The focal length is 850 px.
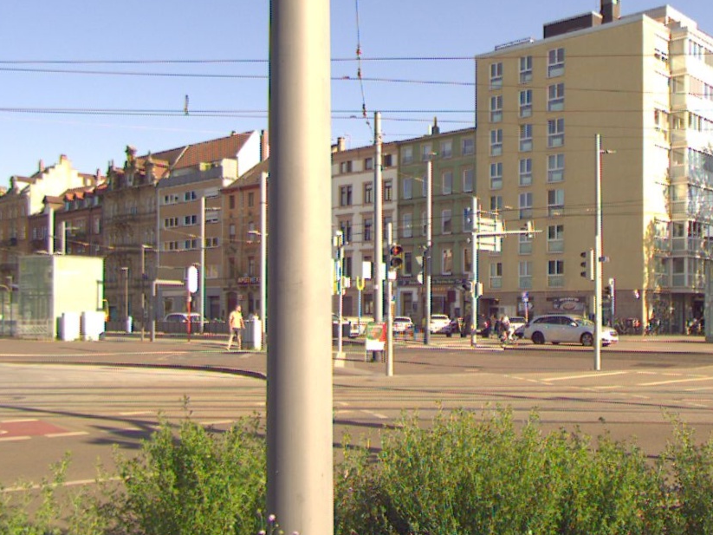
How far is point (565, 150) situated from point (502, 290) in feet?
40.0

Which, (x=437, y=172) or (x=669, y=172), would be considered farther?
(x=437, y=172)

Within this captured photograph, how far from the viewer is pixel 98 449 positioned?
9321 mm

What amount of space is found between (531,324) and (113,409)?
31.0 metres

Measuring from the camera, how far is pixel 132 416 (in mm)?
12039

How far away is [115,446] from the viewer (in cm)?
955

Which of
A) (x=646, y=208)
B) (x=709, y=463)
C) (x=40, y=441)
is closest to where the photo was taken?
(x=709, y=463)

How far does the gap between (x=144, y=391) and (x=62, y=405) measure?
2280 millimetres

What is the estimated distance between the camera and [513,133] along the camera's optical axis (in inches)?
2761

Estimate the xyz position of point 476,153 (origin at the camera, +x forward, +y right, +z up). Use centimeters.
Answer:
(7272, 1029, 929)

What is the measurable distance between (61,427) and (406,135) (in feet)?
228

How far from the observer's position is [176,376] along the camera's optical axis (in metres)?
18.5

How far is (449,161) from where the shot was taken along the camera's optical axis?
7499 centimetres

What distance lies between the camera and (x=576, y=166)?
2584 inches

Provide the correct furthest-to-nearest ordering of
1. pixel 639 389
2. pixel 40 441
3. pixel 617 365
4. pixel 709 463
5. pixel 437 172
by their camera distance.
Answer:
pixel 437 172
pixel 617 365
pixel 639 389
pixel 40 441
pixel 709 463

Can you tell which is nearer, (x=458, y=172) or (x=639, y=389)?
(x=639, y=389)

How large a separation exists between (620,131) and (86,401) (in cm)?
5592

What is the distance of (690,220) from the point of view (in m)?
65.4

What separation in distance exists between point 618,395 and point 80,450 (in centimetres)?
915

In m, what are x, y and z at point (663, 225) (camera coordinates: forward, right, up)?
(64.90, 23.91, 3.13)

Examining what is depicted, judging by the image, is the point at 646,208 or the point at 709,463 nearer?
the point at 709,463

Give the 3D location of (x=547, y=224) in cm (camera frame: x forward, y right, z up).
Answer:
(6849, 1565, 340)

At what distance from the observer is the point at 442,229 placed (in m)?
75.3
